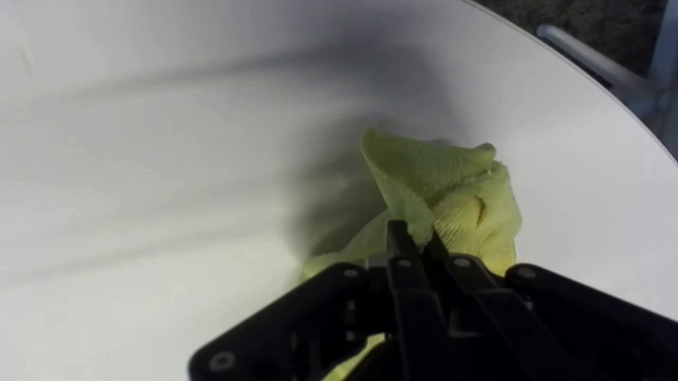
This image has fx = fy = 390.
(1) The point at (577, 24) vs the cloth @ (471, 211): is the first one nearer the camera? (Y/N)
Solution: N
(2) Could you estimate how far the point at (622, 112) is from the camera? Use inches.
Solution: 10.4 inches
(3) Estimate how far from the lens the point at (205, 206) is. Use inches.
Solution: 8.8 inches
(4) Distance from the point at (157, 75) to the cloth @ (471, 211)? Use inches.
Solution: 6.5 inches
